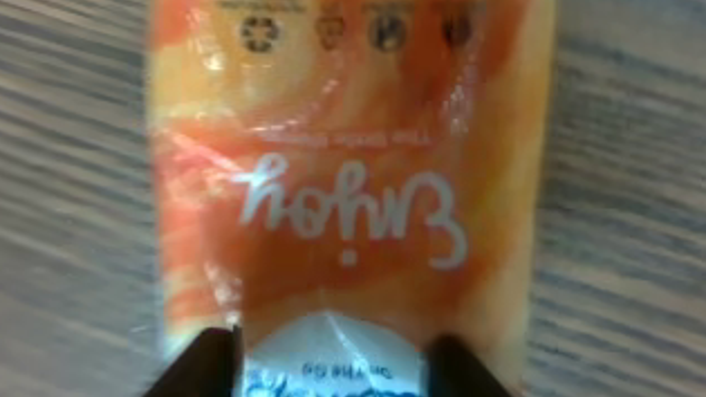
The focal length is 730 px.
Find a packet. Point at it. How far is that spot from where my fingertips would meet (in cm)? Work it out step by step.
Where the fingertips would meet: pixel (334, 374), depth ≈ 9.5 cm
Packet: pixel (350, 52), depth ≈ 8.9 cm
Ahead = object depth − fingertip depth = 8.9 − 9.5 = -0.6 cm
Right of the fingertips ≈ 0.2 cm
Down from the fingertips ≈ -4.1 cm
Straight-line distance = √(ahead² + right² + down²) = √((-0.6)² + 0.2² + (-4.1)²) = 4.1 cm
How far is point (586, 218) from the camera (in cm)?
11.6
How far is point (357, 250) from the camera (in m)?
0.090
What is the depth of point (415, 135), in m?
0.090
